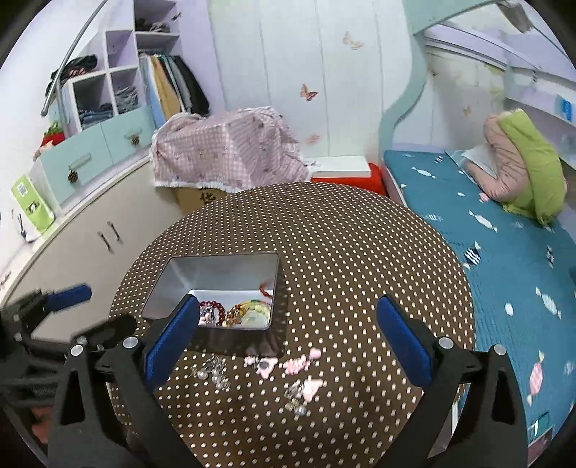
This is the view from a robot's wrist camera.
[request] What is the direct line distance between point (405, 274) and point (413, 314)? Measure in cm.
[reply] 6.4 centimeters.
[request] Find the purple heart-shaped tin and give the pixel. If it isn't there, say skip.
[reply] skip
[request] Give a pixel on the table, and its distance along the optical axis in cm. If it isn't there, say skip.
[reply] (360, 252), 31.6 centimeters
